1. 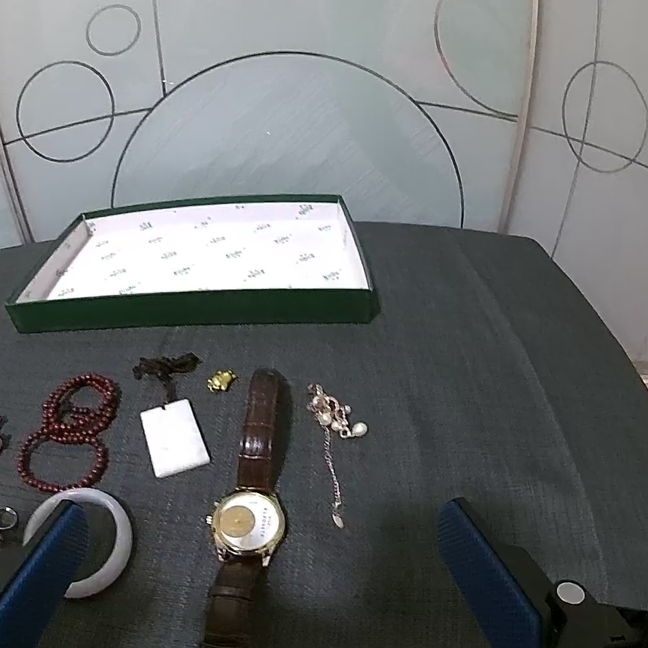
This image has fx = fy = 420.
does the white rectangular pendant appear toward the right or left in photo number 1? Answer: left
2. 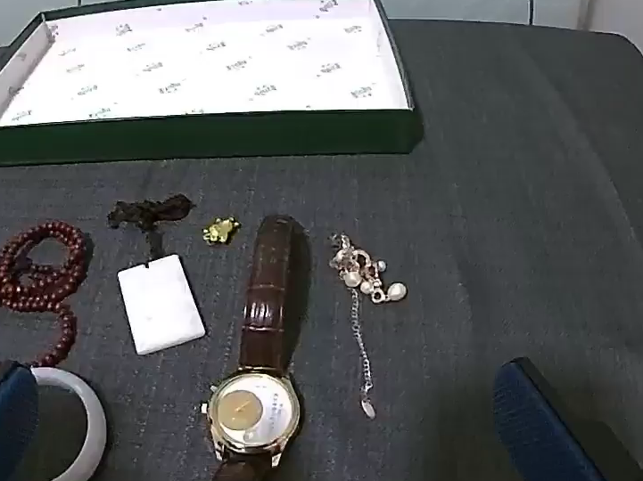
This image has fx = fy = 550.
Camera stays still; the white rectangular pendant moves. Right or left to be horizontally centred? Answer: right
